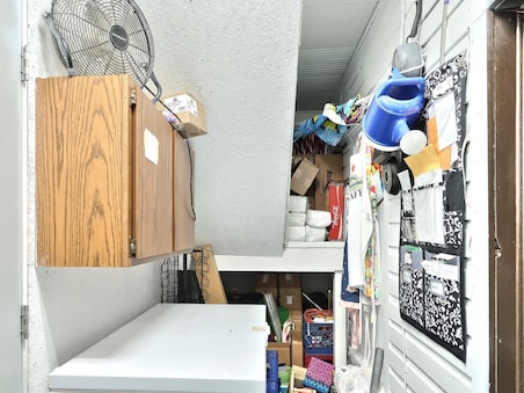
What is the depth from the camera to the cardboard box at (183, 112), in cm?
158.3
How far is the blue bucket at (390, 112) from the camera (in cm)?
133.3
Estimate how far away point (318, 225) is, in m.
2.924
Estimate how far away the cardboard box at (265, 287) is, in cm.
350.2
